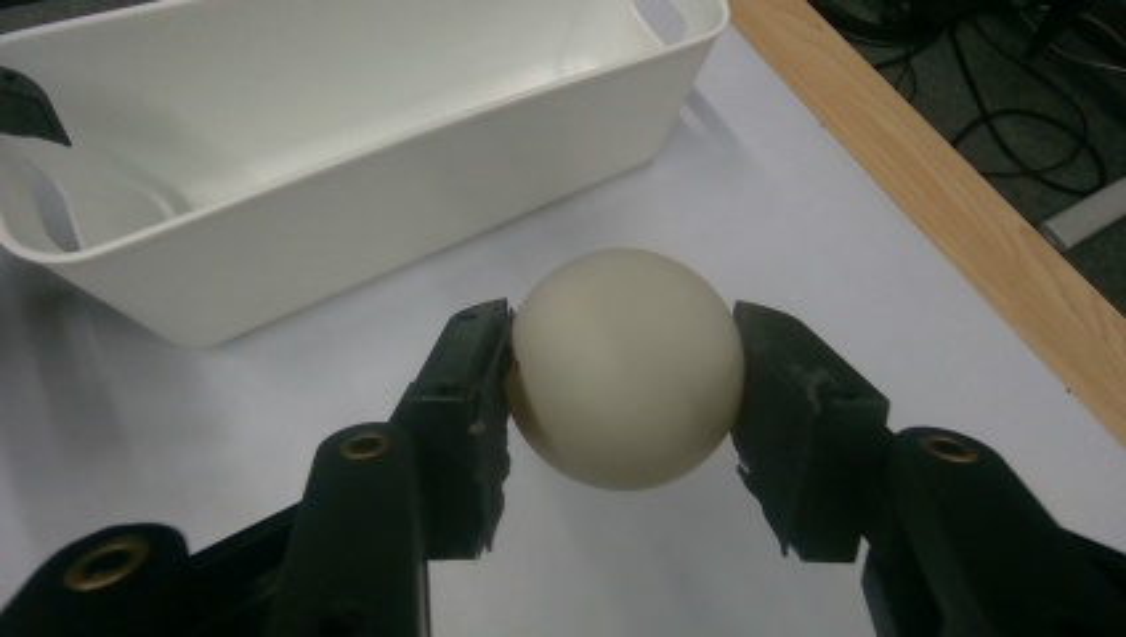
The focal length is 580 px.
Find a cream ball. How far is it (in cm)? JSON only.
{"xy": [625, 367], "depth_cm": 8.7}
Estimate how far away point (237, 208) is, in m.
0.183
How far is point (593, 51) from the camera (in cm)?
33.5
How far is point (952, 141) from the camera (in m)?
1.262
